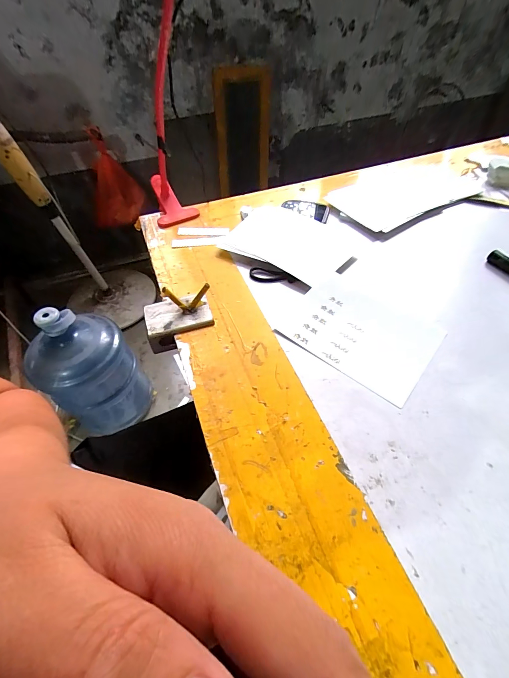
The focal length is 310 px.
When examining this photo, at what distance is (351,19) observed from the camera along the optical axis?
1115 mm

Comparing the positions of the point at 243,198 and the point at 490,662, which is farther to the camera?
the point at 243,198

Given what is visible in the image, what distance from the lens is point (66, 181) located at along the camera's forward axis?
49.80 inches

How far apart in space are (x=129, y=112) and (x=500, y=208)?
1314 mm

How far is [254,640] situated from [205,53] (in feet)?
5.100

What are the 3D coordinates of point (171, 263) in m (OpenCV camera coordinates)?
(-0.122, -0.112, 0.456)

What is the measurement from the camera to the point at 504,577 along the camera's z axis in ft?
0.741

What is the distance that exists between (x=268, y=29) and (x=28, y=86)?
87.0 centimetres

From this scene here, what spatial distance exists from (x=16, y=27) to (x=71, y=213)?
56.9 centimetres

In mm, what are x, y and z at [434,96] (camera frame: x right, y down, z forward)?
(852, -1149, 1460)

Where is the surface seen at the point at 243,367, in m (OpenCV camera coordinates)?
(-0.012, 0.032, 0.345)

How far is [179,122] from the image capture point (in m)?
1.283

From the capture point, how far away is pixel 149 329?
37.2 cm

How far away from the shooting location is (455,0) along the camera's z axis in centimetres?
122.2

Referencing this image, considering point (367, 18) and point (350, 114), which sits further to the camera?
point (350, 114)

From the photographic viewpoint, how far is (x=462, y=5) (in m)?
1.248

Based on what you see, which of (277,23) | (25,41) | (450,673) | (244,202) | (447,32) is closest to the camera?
(450,673)

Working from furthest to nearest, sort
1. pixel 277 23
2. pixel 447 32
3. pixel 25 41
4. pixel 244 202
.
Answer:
pixel 447 32
pixel 277 23
pixel 25 41
pixel 244 202

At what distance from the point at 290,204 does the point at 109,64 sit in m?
1.102

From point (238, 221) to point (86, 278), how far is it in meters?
1.195

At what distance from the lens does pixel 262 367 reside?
1.123ft

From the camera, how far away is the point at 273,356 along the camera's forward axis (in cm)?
35.1

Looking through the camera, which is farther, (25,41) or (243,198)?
(25,41)
